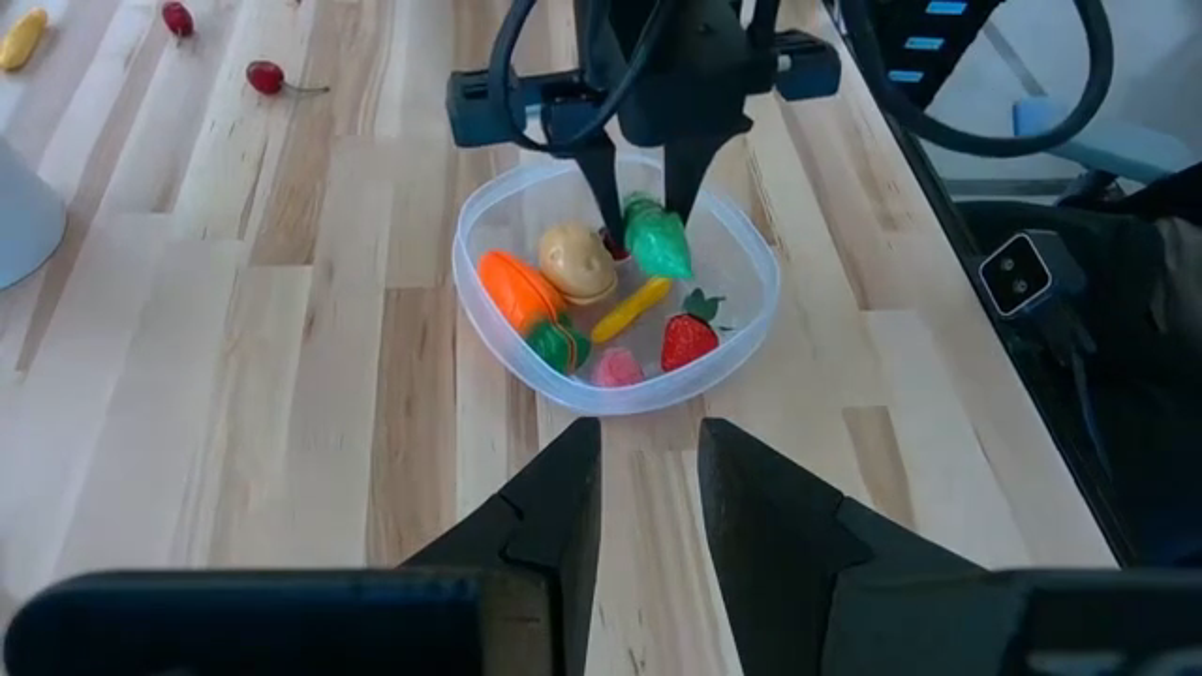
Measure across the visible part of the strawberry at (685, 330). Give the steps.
True span ≈ 2.9 cm
Opposite edges: (668, 328), (716, 334)
Span in the image = √((716 − 668)² + (334 − 328)²) = 48 px
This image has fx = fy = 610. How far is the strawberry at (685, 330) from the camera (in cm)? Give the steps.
Distance from the camera = focal length × true span / span in the image = 610 × 2.9 / 48 = 36.9 cm
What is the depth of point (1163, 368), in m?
0.41
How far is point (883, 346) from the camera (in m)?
0.40
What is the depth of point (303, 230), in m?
0.39
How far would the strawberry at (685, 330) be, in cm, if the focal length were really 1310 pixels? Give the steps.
Distance from the camera = focal length × true span / span in the image = 1310 × 2.9 / 48 = 79.1 cm
